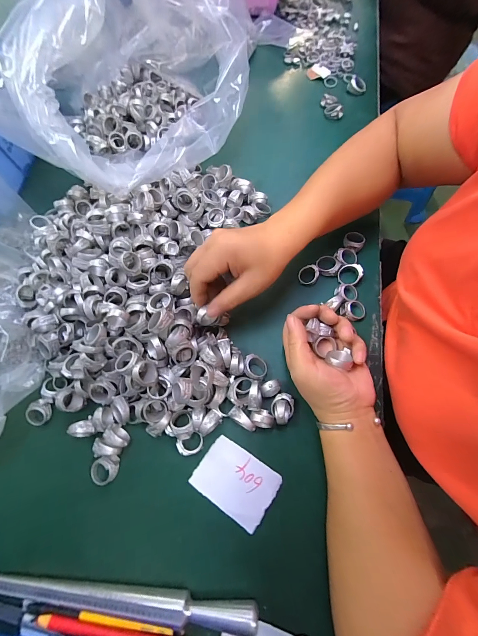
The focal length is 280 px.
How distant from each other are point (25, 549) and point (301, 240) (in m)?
0.398

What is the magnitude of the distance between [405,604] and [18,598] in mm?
319

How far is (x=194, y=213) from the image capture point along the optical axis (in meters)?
0.367

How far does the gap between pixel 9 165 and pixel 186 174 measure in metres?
0.291

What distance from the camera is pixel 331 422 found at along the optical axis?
254mm

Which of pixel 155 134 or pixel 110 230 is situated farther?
pixel 155 134

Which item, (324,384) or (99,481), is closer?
(324,384)

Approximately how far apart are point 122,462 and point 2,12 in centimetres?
103.8

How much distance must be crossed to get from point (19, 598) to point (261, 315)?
1.135 ft

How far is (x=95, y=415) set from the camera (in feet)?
0.985

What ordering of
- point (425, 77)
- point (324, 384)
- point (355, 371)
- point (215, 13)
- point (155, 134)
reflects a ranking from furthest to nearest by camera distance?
point (425, 77) > point (155, 134) > point (215, 13) > point (355, 371) > point (324, 384)

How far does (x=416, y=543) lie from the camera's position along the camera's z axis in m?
0.217

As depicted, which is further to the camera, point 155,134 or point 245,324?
point 155,134

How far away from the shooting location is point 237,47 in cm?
35.3

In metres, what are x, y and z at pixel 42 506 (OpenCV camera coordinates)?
(-0.194, 0.186, 0.289)

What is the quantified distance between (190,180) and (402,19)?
26.02 inches

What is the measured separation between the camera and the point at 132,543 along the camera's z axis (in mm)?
272

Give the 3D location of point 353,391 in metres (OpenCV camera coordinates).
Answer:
(0.104, 0.066, 0.255)

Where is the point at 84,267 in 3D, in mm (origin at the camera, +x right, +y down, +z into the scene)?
(-182, -60, 338)

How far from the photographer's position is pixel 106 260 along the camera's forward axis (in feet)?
1.083

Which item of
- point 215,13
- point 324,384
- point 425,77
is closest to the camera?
point 324,384

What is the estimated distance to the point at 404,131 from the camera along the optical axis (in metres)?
0.276

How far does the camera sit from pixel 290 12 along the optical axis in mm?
538
